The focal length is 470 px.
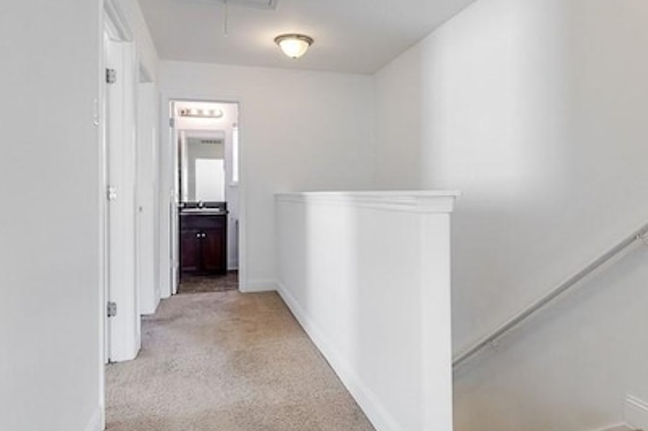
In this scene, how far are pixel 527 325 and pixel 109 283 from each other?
2.41 meters

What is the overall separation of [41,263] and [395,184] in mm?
3598

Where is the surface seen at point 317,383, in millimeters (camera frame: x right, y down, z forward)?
(-29, 878, 2450)

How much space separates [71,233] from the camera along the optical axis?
1.61m

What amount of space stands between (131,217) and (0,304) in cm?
170

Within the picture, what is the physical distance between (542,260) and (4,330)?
7.86ft

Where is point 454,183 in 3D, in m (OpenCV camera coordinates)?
(0.98, -0.24, 3.46)

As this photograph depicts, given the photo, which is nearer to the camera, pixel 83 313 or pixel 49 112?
pixel 49 112

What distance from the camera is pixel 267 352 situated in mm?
2947

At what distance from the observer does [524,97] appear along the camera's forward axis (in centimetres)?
267

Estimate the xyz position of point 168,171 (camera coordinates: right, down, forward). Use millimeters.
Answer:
(-1498, -426, 4582)

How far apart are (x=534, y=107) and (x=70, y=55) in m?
2.26

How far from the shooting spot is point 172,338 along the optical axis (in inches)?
129

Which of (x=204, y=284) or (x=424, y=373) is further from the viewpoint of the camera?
(x=204, y=284)

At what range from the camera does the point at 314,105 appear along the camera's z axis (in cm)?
501

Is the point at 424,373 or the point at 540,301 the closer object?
the point at 424,373

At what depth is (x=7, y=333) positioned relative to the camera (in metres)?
1.11

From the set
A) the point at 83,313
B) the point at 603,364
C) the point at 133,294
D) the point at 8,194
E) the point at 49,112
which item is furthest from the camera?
the point at 133,294

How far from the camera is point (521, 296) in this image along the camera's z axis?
106 inches

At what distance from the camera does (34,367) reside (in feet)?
4.21

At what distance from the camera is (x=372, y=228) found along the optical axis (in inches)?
78.6

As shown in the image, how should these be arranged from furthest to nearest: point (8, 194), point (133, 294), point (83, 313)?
point (133, 294) → point (83, 313) → point (8, 194)

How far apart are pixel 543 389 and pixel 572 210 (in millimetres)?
984
